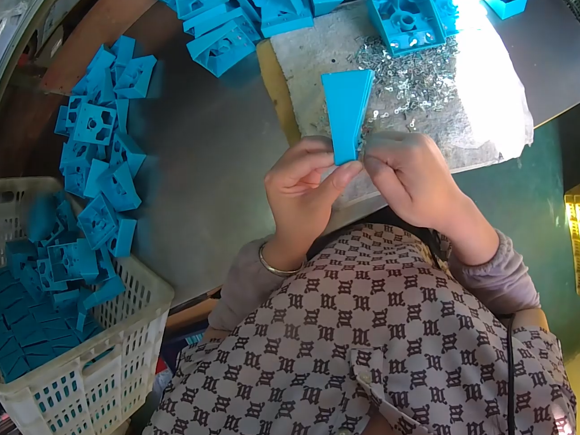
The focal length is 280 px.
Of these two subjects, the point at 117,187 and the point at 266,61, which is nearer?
the point at 266,61

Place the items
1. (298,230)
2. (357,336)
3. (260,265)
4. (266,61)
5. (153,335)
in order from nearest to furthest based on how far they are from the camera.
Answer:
(357,336) → (298,230) → (260,265) → (266,61) → (153,335)

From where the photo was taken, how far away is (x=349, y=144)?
23.5cm

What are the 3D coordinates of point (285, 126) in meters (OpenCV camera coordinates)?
(-0.008, -0.130, 0.381)

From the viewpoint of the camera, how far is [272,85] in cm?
38.0

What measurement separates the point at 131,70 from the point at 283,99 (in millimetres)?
384

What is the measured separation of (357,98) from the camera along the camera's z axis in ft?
0.69

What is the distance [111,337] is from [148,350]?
0.579 feet

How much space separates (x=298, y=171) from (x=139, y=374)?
55.0cm

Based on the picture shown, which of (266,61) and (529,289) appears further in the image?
(266,61)

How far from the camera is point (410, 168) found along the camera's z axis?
0.21 metres

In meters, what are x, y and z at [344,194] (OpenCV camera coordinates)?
(0.075, -0.033, 0.378)

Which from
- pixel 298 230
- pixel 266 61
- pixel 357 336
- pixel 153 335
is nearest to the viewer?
pixel 357 336

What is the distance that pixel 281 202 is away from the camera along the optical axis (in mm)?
269

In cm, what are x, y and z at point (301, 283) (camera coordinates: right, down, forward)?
(1.1, 6.7, 27.4)

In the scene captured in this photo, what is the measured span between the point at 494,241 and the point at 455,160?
0.14 meters

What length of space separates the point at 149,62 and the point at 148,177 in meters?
0.25

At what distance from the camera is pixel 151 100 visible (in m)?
0.49

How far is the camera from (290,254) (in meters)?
0.30

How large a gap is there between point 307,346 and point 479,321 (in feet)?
0.52

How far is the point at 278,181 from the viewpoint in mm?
264

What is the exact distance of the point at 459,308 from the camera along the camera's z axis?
0.661 feet

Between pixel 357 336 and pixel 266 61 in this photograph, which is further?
pixel 266 61
